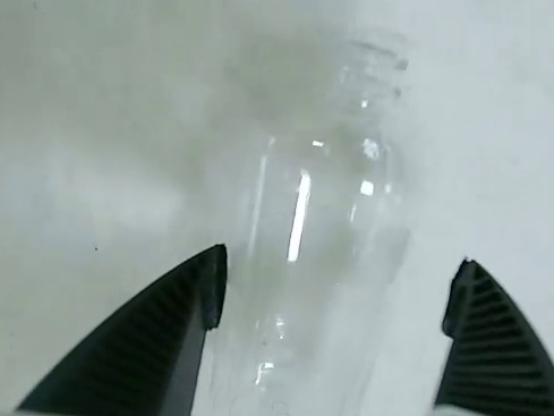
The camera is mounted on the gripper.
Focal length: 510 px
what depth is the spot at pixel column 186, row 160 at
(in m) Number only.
0.133

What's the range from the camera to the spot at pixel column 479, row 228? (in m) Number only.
0.146

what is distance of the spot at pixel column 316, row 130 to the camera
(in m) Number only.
0.133

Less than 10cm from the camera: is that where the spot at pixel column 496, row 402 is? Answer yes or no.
yes

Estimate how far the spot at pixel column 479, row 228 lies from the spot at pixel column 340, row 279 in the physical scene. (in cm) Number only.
4.2

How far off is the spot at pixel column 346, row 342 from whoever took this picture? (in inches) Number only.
6.3

